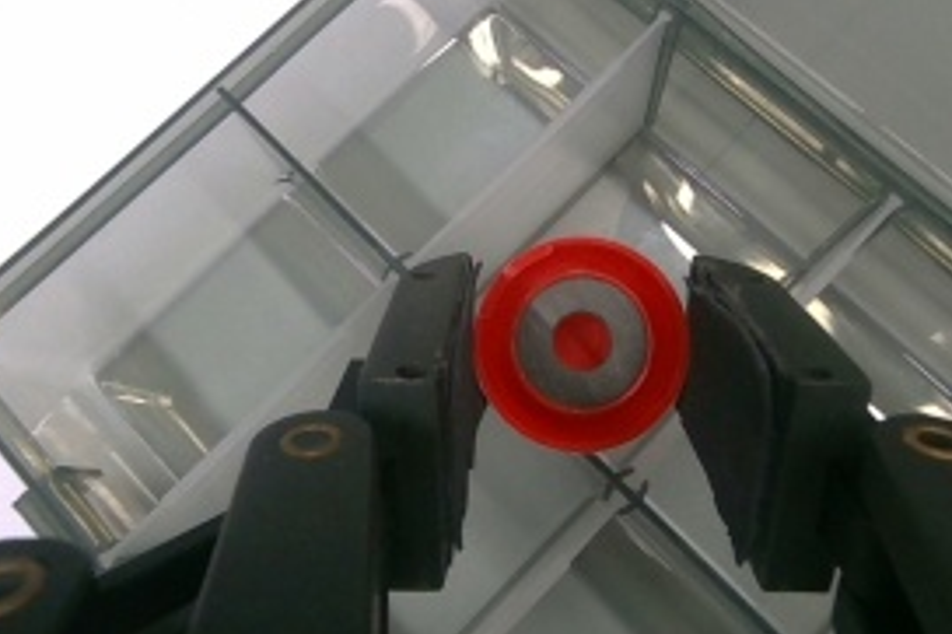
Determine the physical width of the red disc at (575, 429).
Measured across, the red disc at (575, 429) comes to 24 mm.
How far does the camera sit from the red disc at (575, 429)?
The red disc at (575, 429) lies at roughly 90 mm from the camera.
